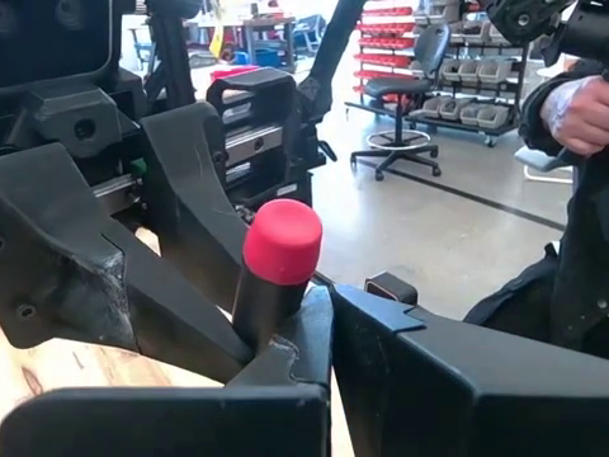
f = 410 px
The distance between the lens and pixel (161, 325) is 10.1 centimetres.
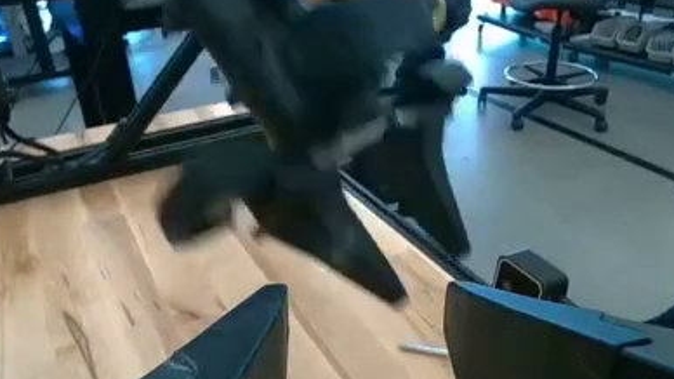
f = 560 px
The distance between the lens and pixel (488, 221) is 197.9 centimetres.
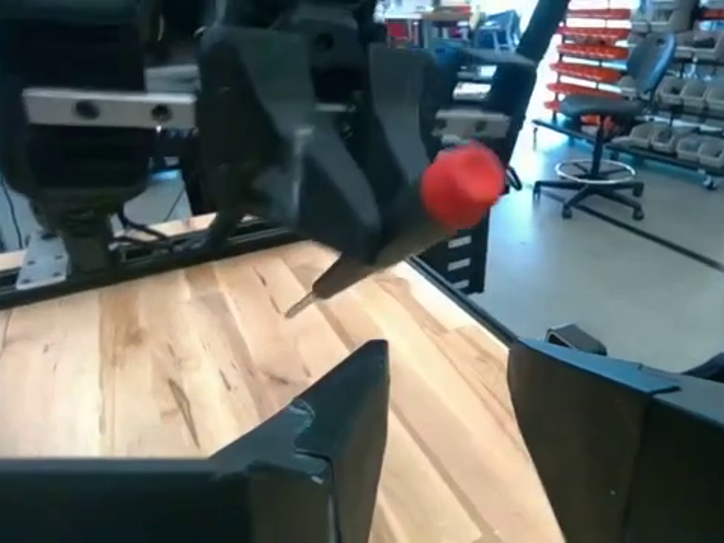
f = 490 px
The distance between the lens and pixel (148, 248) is 68.9 centimetres.
